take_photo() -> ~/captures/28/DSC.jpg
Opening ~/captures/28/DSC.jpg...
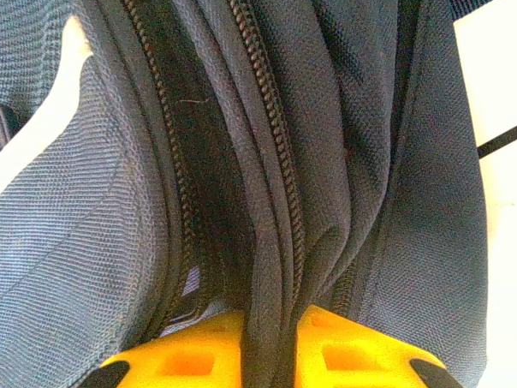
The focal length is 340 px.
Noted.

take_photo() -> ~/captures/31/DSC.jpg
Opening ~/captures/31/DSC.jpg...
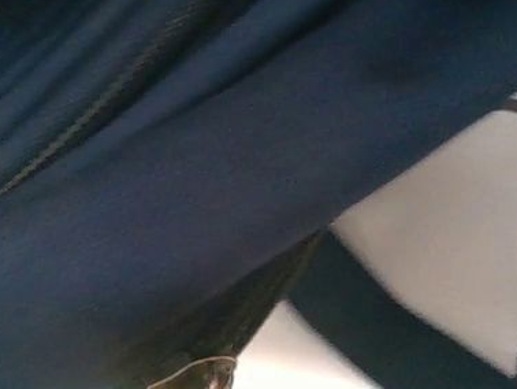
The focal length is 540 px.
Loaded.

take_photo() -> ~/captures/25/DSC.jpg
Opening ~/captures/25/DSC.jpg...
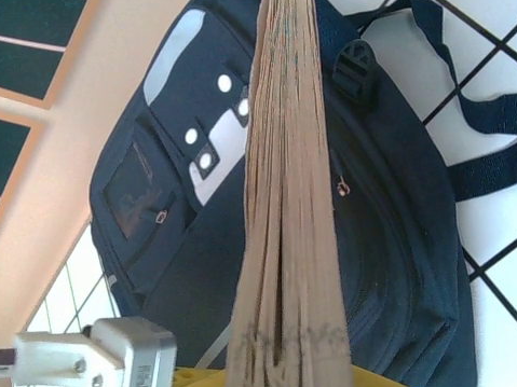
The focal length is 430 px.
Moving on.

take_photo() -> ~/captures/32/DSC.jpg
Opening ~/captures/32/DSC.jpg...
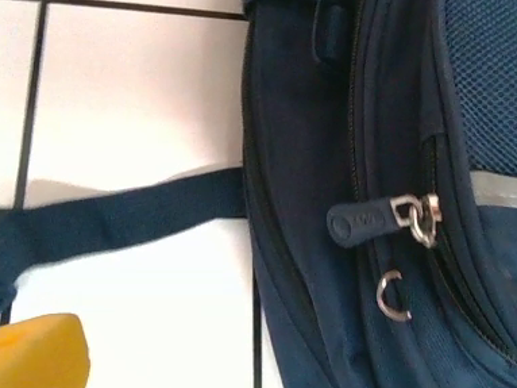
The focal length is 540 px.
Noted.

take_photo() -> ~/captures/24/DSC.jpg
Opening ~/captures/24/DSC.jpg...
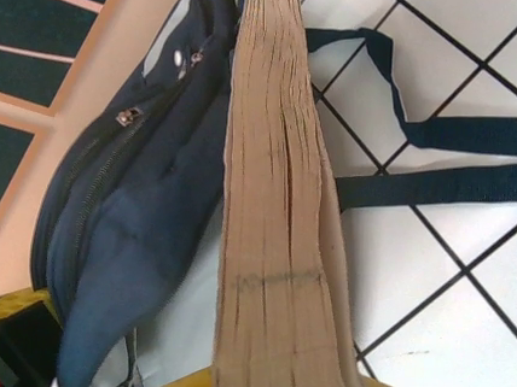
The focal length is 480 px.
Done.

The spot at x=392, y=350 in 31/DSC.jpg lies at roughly 152 mm from the camera.
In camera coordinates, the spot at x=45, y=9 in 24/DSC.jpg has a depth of 514 mm.
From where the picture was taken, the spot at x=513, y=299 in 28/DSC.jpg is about 112 mm away.
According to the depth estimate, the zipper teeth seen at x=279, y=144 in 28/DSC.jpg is 72 mm from the camera.
